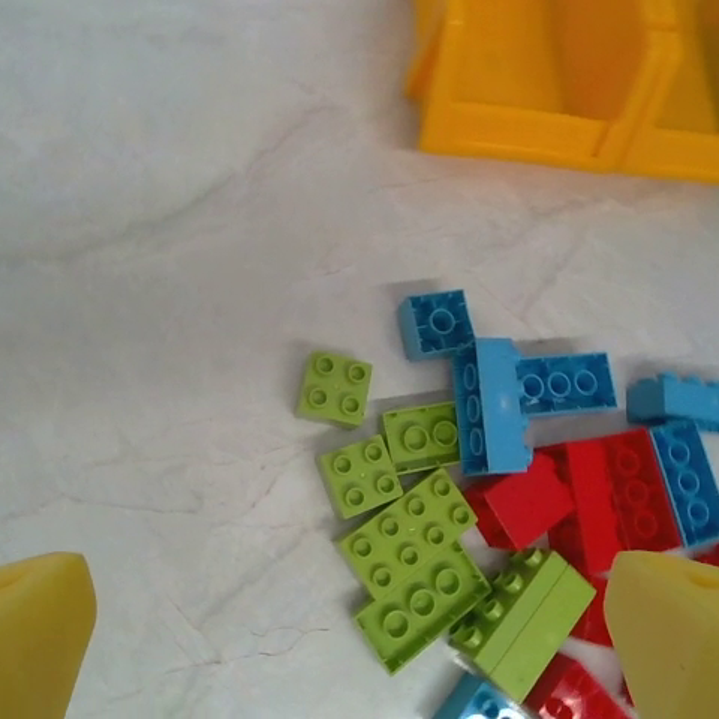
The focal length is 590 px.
Input: Turn the image upside down: which of the small blue brick at 688,475 or the green brick at 402,622 would now appear higher?
Output: the green brick
Input: In this frame rotated by 180 degrees, is the green brick at 402,622 to the left or right of the small blue brick at 688,475?
Output: right
Input: If the small blue brick at 688,475 slides left in the image, does the sideways gap between it and the green brick at 402,622 get smaller?
Output: yes
Input: A scanner reads this picture one horizontal line at a time, beginning with the top line. Which of the small blue brick at 688,475 or the green brick at 402,622 does it reach first?
Output: the small blue brick
